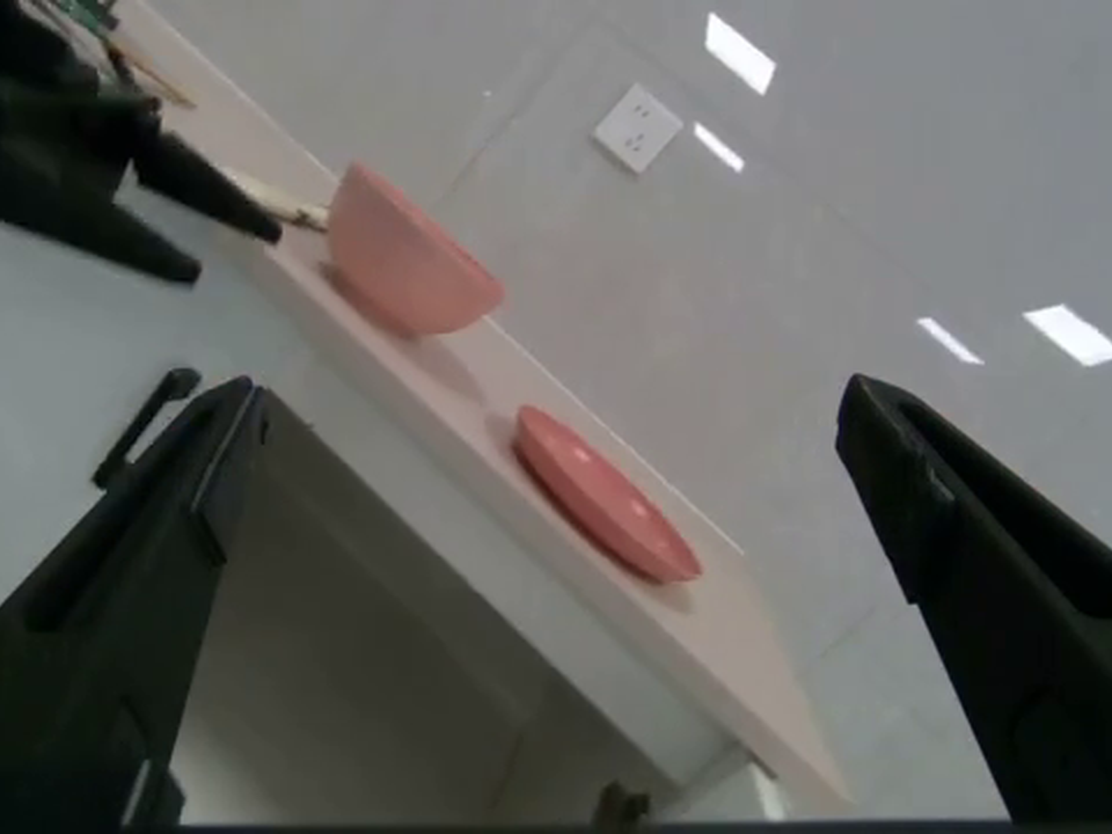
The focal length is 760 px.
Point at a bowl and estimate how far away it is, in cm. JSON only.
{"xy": [408, 276], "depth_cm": 50.7}
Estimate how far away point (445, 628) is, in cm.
95.9
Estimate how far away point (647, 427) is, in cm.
103.9
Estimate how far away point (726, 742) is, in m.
0.446
